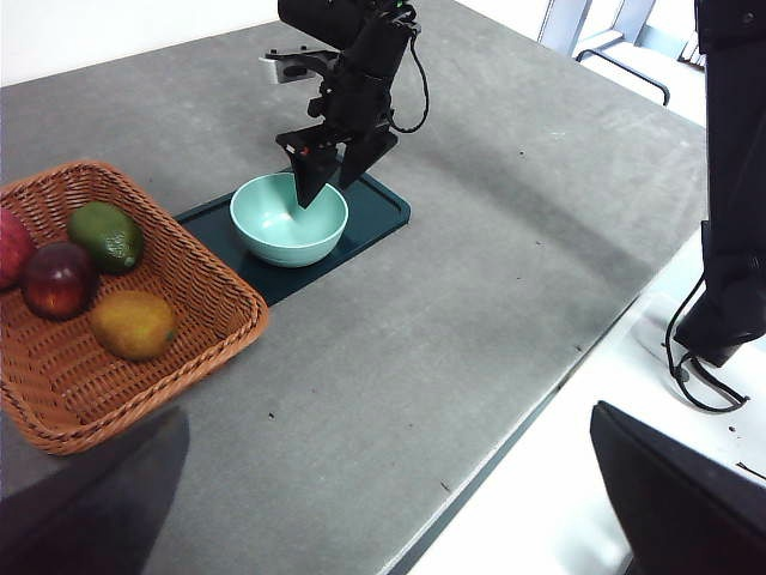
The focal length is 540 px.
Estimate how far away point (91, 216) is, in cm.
50.8
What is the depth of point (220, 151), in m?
0.709
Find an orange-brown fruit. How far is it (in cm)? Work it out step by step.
Pixel: (132, 325)
Edge pixels: (96, 304), (169, 343)
Size in the image = √((169 − 96)² + (343 − 304)²) = 83 px
Actual size ≈ 6.7 cm
Depth = focal length × actual size / size in the image = 540 × 6.7 / 83 = 43.6 cm
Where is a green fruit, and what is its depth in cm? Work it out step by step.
Pixel: (105, 235)
Edge pixels: (81, 207), (135, 265)
Size in the image = √((135 − 81)² + (265 − 207)²) = 79 px
Actual size ≈ 7.3 cm
Depth = focal length × actual size / size in the image = 540 × 7.3 / 79 = 49.9 cm
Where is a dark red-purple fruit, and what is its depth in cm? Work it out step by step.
Pixel: (58, 278)
Edge pixels: (47, 246), (71, 317)
Size in the image = √((71 − 47)² + (317 − 246)²) = 75 px
Actual size ≈ 6.4 cm
Depth = focal length × actual size / size in the image = 540 × 6.4 / 75 = 46.1 cm
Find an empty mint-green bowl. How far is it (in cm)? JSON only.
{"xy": [287, 219], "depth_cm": 62.3}
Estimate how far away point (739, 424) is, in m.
0.532
